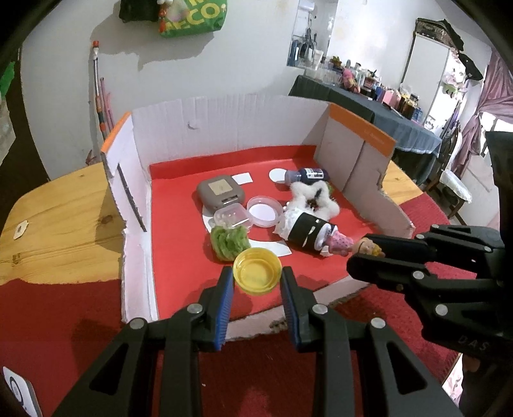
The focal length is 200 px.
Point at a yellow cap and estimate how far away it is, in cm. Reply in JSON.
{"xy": [257, 272], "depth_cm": 12.2}
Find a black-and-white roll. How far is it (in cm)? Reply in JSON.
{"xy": [307, 234], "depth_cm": 18.7}
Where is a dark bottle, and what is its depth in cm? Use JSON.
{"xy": [309, 175], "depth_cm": 24.6}
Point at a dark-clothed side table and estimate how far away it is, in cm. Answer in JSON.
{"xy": [384, 112], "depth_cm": 75.1}
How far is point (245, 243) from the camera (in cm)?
17.5
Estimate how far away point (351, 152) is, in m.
0.24
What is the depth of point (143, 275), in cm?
15.2
